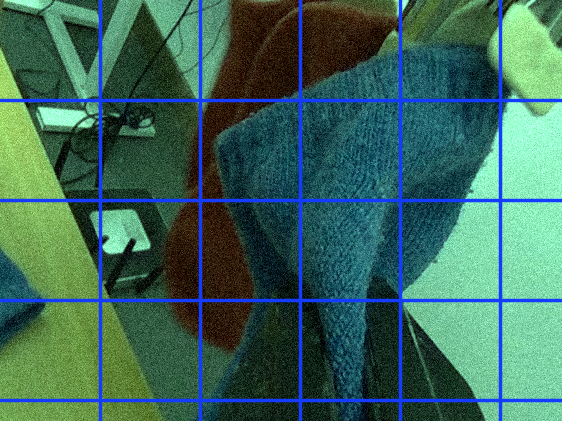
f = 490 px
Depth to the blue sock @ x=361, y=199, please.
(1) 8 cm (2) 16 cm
(1) 8 cm
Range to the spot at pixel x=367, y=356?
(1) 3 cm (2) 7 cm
(2) 7 cm
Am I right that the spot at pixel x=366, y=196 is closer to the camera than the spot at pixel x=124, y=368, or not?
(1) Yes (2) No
(1) Yes
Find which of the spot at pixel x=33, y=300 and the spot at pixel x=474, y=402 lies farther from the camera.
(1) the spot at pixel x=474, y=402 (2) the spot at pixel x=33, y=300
(2) the spot at pixel x=33, y=300
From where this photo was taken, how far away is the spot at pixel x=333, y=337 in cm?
7 cm
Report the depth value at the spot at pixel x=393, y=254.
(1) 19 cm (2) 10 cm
(2) 10 cm
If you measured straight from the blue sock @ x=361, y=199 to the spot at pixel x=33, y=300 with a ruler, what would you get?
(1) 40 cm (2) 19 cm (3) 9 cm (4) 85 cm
(2) 19 cm
